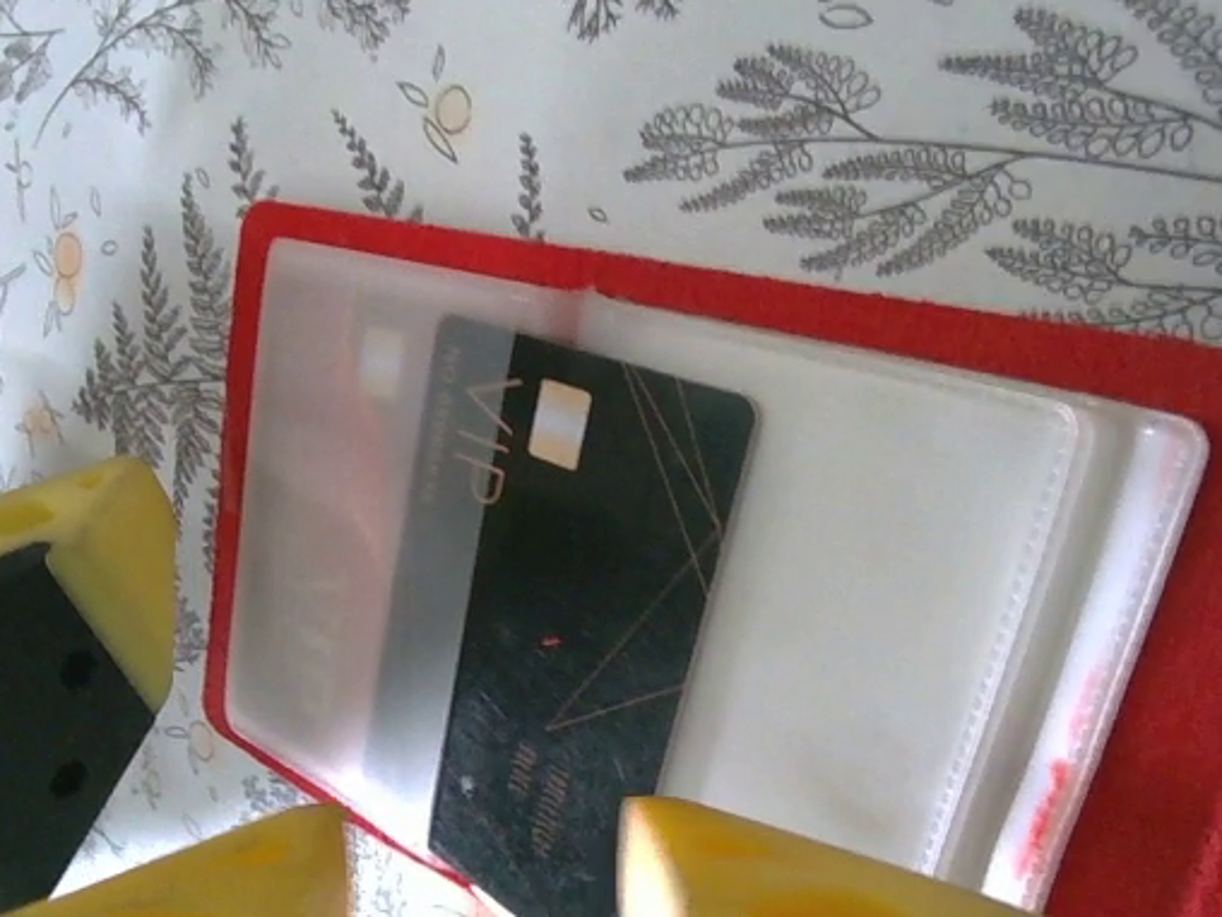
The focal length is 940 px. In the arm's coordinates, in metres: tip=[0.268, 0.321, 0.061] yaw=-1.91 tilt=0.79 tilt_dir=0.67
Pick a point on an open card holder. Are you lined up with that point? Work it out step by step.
Open card holder: pixel (1170, 730)
Where the gripper would land if it went straight down: (683, 744)
Error right in the image ≈ 0.052 m
Error up in the image ≈ 0.010 m
Image right, in the arm's axes = (cos(yaw), sin(yaw)) = (cos(-1.91), sin(-1.91)) = (-0.333, -0.943)
Image up, in the arm's axes = (-sin(yaw), cos(yaw)) = (0.943, -0.333)
Move = error right × image right + error up × image up = 0.052 × (-0.333, -0.943) + 0.010 × (0.943, -0.333) = (-0.008, -0.052) m
Goal = tip + move = (0.268, 0.321) + (-0.008, -0.052) = (0.260, 0.269) m
Length of the move = √((-0.008)² + (-0.052)²) = 0.053 m
Lined up (within 0.02 m)? 0.053 ≥ 0.02, so no
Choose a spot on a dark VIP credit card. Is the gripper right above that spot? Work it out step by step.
Dark VIP credit card: pixel (583, 634)
Where the gripper would land if it went straight down: (683, 744)
Error right in the image ≈ -0.015 m
Error up in the image ≈ 0.013 m
Image right, in the arm's axes = (cos(yaw), sin(yaw)) = (cos(-1.91), sin(-1.91)) = (-0.333, -0.943)
Image up, in the arm's axes = (-sin(yaw), cos(yaw)) = (0.943, -0.333)
Move = error right × image right + error up × image up = -0.015 × (-0.333, -0.943) + 0.013 × (0.943, -0.333) = (0.017, 0.010) m
Goal = tip + move = (0.268, 0.321) + (0.017, 0.010) = (0.285, 0.331) m
Length of the move = √(0.017² + 0.010²) = 0.01972 m
Lined up (within 0.02 m)? 0.01972 < 0.02, so yes
